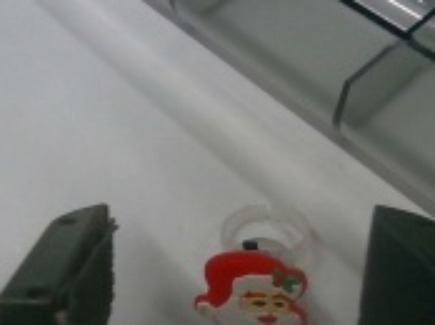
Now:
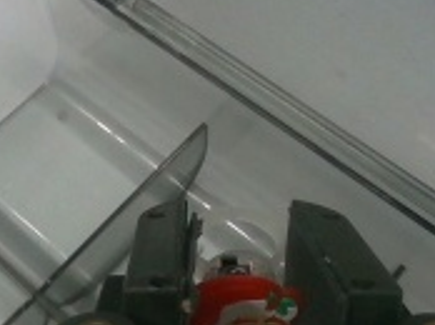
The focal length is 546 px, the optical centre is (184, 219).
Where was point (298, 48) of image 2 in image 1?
out of view
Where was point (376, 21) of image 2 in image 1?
out of view
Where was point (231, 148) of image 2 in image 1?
out of view
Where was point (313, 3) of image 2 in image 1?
out of view
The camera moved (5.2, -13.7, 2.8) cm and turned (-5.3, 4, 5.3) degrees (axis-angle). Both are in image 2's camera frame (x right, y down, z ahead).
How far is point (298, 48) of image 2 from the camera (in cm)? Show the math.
Match in image 1: out of view, so can't triangulate
Depth by eye ≈ 17.8 cm
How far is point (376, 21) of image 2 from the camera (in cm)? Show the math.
Match in image 1: out of view, so can't triangulate
Depth by eye ≈ 18.2 cm
